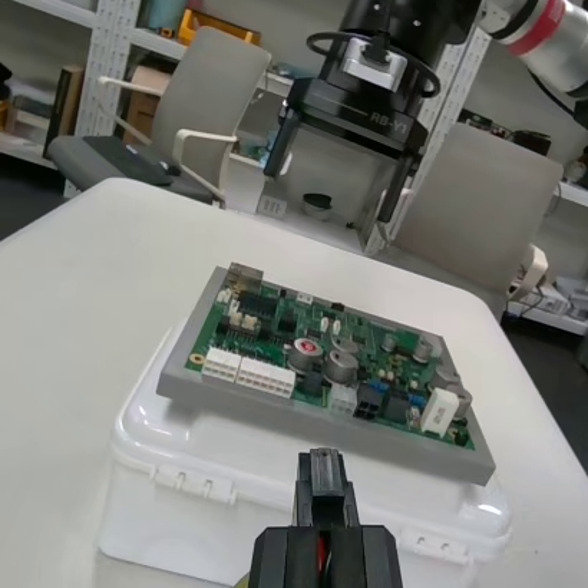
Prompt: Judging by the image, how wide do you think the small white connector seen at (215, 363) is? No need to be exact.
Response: 18 mm

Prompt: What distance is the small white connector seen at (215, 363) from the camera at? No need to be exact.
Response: 309 mm

